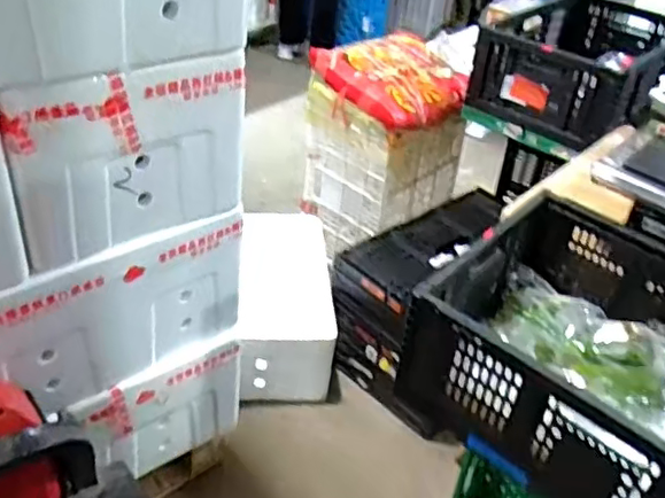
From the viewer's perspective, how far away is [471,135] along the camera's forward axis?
102.65 inches

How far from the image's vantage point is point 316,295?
163.4cm

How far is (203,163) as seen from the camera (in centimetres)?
104.9

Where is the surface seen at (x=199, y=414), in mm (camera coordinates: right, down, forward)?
(-260, 324, 1331)

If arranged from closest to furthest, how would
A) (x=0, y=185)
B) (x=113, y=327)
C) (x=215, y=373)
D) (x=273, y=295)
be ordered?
(x=0, y=185) < (x=113, y=327) < (x=215, y=373) < (x=273, y=295)

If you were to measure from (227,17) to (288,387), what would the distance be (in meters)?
0.914

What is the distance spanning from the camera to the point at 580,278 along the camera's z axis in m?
1.142

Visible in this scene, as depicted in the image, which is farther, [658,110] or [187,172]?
[658,110]

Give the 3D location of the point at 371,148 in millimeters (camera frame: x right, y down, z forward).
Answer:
(99, -255, 1717)

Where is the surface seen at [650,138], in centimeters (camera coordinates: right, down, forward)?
(54.2, -18.9, 114.2)

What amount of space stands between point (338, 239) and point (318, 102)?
401 mm

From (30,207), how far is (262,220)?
87.4 centimetres

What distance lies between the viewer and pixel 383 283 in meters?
1.527

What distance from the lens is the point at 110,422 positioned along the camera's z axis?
118.7cm

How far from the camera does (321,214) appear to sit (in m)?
1.967

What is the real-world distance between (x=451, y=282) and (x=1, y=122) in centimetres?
62.4

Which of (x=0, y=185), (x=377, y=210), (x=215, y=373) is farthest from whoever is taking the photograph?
(x=377, y=210)

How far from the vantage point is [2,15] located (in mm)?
766

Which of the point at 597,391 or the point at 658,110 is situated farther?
the point at 658,110

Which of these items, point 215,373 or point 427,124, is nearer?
point 215,373

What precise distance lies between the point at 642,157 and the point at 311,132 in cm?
92.4

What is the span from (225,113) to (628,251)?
26.56 inches

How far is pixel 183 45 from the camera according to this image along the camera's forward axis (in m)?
0.923
